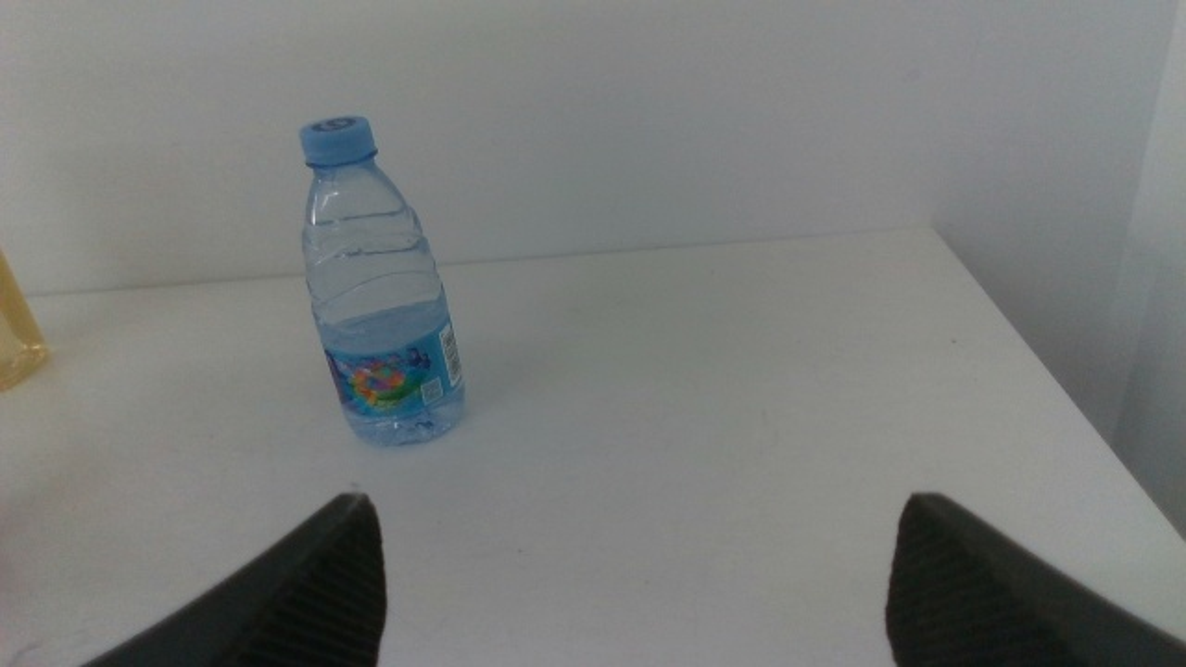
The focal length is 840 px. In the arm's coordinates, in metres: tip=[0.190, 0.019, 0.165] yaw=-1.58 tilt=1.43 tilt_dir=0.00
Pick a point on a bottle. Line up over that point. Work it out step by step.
Bottle: pixel (377, 289)
Going straight down, the gripper lands: below the image
Offset right in the image ≈ -0.121 m
Offset up in the image ≈ 0.280 m
Image right, in the arm's axes = (cos(yaw), sin(yaw)) = (cos(-1.58), sin(-1.58)) = (-0.009, -1.000)
Image up, in the arm's axes = (-sin(yaw), cos(yaw)) = (1.000, -0.009)
Move = offset right × image right + offset up × image up = -0.121 × (-0.009, -1.000) + 0.280 × (1.000, -0.009) = (0.281, 0.118) m
Goal = tip + move = (0.190, 0.019) + (0.281, 0.118) = (0.471, 0.137) m
Length of the move = √(0.281² + 0.118²) = 0.305 m
Lined up to begin with (within 0.02 m)? 0.305 ≥ 0.02, so no
